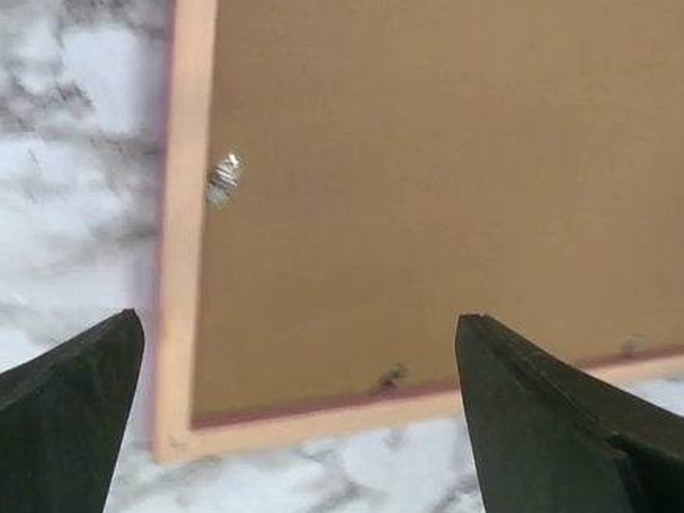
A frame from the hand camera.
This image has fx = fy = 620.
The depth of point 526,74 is 12 in.
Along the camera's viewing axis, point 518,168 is 13 in out.
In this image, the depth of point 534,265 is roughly 14 in.
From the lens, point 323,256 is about 11 in away.
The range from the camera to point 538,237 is 14 in.
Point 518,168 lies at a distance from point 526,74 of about 2 in.
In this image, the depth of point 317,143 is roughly 11 in.
